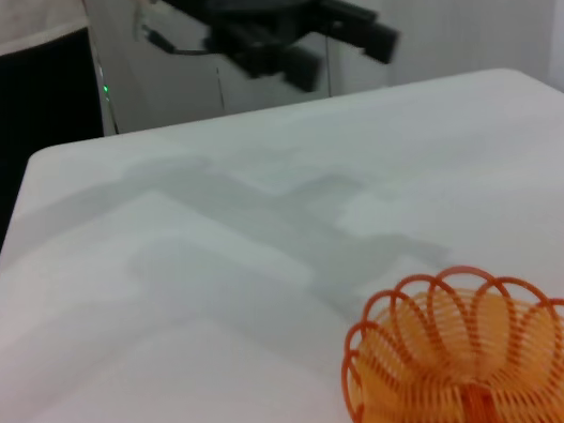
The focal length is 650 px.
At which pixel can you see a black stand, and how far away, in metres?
(19, 153), 1.152 metres

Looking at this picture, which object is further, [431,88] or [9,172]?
[9,172]

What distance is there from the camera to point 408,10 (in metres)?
1.274

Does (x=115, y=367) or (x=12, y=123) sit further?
(x=12, y=123)

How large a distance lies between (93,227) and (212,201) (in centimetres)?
10.8

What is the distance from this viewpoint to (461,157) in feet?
2.097

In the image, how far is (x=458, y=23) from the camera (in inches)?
42.67

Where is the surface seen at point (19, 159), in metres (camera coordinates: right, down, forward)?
(-0.468, -0.094, 1.156)

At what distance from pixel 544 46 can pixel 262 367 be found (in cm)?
66.4

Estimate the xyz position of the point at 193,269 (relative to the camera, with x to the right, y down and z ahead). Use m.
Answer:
(-0.070, 0.046, 0.510)

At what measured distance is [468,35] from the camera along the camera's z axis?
1.063 m

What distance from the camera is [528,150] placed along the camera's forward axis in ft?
2.100

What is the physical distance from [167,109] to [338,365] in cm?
163.6

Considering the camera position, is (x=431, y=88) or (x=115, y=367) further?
(x=431, y=88)

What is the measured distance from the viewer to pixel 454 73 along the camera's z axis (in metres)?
1.131

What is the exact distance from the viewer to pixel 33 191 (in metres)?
0.650

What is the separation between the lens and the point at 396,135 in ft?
2.288

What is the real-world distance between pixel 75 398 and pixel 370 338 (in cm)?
18.6
